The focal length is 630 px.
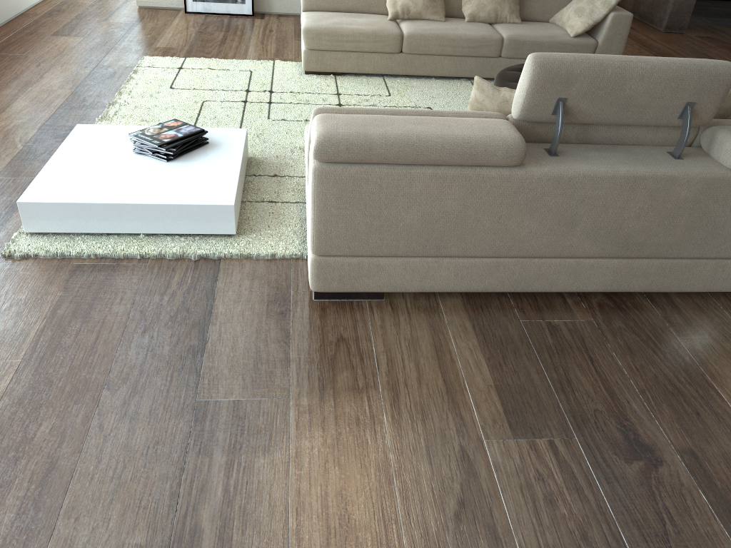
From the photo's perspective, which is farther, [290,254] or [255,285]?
[290,254]

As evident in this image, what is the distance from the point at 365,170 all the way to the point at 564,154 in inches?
30.9

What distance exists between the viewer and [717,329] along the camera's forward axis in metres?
2.53

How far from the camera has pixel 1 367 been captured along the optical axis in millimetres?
2101

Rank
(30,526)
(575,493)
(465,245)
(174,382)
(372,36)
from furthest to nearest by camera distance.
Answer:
(372,36), (465,245), (174,382), (575,493), (30,526)

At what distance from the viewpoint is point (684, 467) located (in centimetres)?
193

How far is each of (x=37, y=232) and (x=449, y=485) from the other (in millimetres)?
2058

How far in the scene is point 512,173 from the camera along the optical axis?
2.27 meters

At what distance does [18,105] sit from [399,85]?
2.64m

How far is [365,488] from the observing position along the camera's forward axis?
1.79 metres

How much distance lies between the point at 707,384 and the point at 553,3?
4.10m

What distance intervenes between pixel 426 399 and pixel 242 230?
126 centimetres

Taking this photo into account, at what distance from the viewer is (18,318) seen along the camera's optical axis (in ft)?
7.59

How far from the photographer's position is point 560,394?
2.17 meters

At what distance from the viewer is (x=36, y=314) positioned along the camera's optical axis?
2.34 metres

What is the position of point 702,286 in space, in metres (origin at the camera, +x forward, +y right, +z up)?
(2.64, 1.40, -0.05)

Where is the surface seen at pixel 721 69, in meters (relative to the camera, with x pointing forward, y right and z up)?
(2.30, 1.29, 0.74)

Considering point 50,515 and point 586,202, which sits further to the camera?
point 586,202

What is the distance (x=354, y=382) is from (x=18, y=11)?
580 cm

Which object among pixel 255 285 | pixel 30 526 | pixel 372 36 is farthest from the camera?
pixel 372 36

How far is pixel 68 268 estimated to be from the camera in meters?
2.60

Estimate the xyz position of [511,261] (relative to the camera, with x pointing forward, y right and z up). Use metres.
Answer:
(2.48, 0.57, 0.05)

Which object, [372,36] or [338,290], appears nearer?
[338,290]
